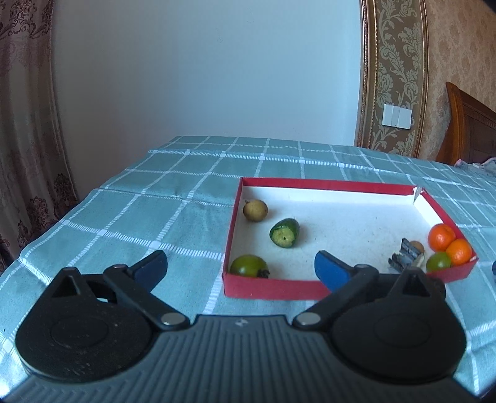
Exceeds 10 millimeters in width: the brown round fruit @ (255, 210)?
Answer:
Yes.
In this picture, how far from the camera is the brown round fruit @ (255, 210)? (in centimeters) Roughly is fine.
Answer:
29 centimeters.
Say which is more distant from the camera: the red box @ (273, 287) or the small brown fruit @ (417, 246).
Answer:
The small brown fruit.
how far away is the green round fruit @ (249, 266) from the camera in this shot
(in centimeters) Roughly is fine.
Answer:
19 centimeters.
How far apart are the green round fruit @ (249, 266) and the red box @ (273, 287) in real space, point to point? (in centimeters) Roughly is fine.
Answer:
3 centimeters.
